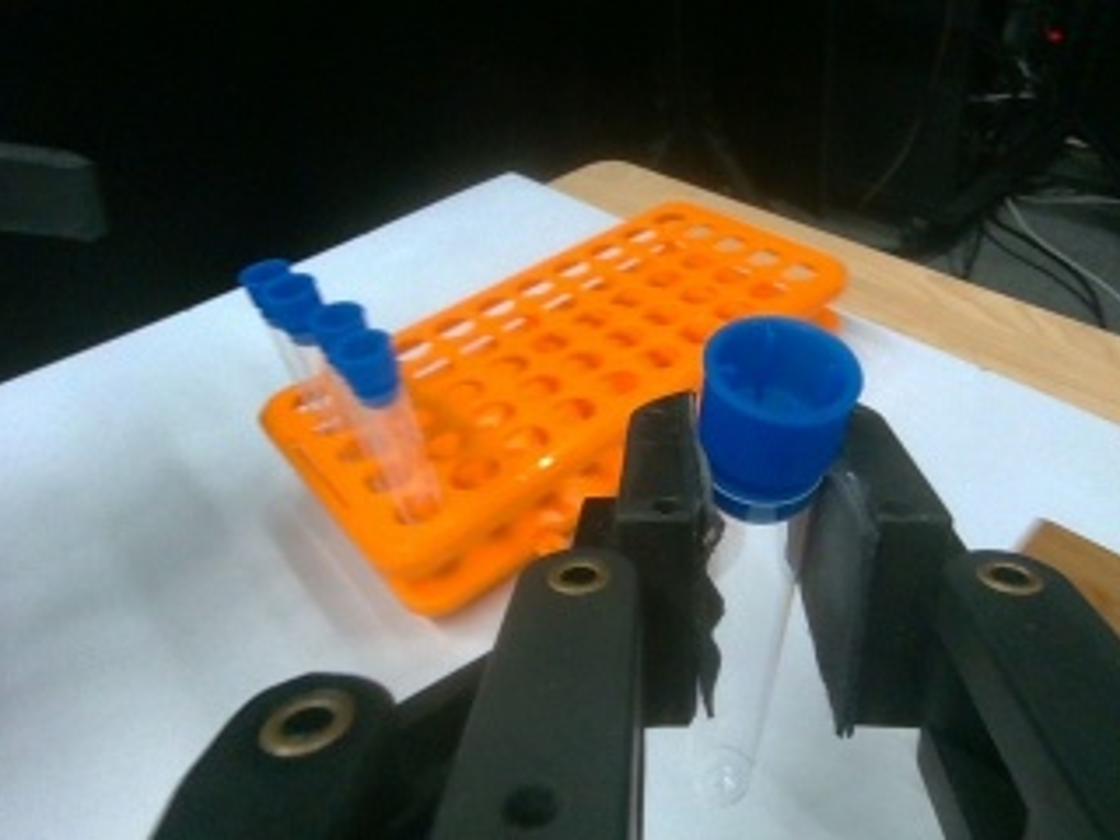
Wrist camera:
**Question:** Right or left: which direction should I push the blue-capped tube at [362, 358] to close its gap with the photo's centre line?
**Answer:** Right.

**Question:** If the arm must approach the blue cap at [782, 390] from the side without crossing over the blue-capped tube in the image, should it come from the left or right?
**Answer:** Right.

**Question:** Relative to the blue cap at [782, 390], does the blue-capped tube belong to the background or the foreground of the shot?
**Answer:** The background.

